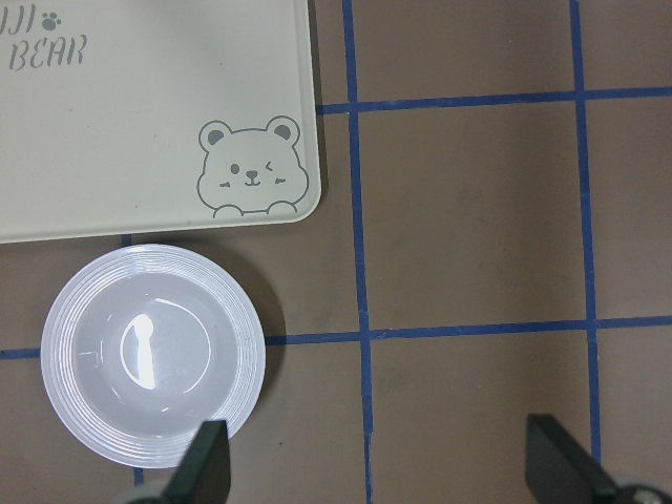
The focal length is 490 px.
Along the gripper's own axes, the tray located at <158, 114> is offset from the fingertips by 20 centimetres to the left, 17 centimetres up and 36 centimetres forward.
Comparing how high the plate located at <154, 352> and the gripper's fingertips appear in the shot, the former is higher.
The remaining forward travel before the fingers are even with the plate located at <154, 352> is 34 centimetres.
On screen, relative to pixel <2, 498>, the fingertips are higher.
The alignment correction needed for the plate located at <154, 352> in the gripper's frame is 20 centimetres to the left and 8 centimetres down.
